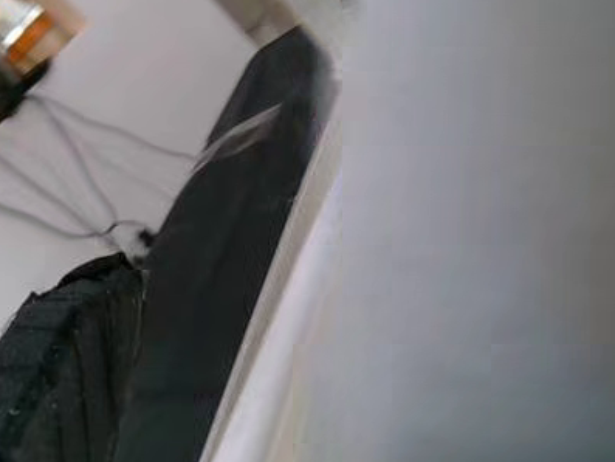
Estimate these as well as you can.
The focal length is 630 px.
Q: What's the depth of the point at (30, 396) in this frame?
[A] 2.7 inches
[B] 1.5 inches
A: A
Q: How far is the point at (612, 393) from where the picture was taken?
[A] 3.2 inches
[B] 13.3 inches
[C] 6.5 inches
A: A
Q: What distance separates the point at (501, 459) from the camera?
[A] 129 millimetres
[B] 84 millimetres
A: B
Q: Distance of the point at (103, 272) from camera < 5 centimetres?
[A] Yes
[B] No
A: B
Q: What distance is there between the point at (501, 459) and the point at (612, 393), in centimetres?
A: 1.7 centimetres.
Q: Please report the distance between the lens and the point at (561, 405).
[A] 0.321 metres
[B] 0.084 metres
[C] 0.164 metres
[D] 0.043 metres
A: B
